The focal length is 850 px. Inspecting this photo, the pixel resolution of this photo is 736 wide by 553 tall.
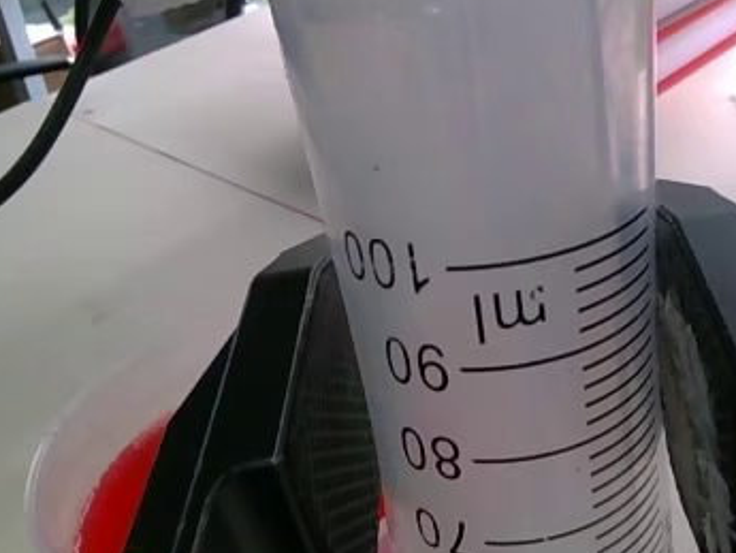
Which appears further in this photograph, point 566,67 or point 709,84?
point 709,84

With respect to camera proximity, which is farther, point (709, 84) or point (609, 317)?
point (709, 84)

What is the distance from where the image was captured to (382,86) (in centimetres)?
6.9

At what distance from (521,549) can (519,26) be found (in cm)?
5.1

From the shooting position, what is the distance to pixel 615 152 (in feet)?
0.234

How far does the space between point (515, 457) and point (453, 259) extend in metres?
0.021

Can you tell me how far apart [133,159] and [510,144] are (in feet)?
1.582

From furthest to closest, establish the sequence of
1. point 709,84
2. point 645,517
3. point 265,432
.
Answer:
point 709,84, point 645,517, point 265,432

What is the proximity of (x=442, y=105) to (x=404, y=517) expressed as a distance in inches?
1.73

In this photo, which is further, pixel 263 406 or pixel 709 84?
pixel 709 84

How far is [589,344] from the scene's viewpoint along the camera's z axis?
7.6cm

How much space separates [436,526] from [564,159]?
0.040m

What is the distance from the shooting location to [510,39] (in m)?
0.065

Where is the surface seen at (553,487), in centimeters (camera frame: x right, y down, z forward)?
(1.8, 2.0, 8.2)

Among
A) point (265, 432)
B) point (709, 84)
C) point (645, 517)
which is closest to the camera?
point (265, 432)

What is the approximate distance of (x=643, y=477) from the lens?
0.284 ft

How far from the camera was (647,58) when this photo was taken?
0.073m

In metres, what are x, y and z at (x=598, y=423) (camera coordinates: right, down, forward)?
(0.022, 0.014, 0.080)

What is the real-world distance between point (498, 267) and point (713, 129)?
441mm

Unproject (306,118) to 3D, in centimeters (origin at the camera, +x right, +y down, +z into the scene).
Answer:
(-0.6, -1.5, 7.7)

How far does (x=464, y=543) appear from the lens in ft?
0.284

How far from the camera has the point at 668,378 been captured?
8.3 cm

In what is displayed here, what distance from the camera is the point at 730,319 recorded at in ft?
0.213
